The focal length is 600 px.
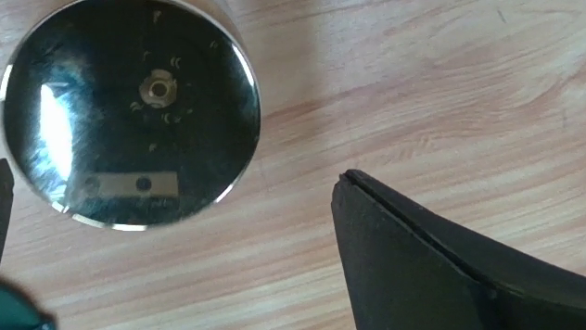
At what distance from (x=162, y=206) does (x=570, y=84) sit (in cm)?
13.1

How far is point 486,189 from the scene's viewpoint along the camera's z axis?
0.679 ft

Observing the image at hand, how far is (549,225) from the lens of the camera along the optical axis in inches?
8.63

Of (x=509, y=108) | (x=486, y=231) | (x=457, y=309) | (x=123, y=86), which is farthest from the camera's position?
(x=486, y=231)

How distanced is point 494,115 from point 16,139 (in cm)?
14.1

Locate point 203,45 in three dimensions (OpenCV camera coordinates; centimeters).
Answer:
(-1.8, -2.4, 11.7)

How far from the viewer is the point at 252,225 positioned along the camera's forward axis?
0.197 m

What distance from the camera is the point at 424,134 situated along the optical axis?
0.193 m

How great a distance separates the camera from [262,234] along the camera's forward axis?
199 millimetres

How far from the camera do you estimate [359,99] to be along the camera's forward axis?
18.3cm

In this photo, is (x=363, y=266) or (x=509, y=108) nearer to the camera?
(x=363, y=266)

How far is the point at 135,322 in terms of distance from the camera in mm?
206

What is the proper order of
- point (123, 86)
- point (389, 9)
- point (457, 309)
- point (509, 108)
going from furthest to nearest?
point (509, 108), point (389, 9), point (123, 86), point (457, 309)

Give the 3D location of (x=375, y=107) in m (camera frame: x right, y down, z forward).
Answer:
(0.024, -0.018, 0.185)

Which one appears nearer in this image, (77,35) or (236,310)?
(77,35)

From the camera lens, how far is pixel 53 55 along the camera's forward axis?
11.1 centimetres

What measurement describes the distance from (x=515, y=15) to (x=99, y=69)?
0.399 feet

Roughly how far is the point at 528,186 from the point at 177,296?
0.392 ft

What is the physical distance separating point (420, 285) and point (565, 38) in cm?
11.5

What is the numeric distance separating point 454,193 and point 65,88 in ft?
0.441

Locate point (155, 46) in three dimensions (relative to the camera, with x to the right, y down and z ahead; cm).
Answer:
(-2.7, -2.3, 11.5)

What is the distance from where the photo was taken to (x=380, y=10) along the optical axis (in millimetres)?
171

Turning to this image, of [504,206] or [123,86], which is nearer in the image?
[123,86]
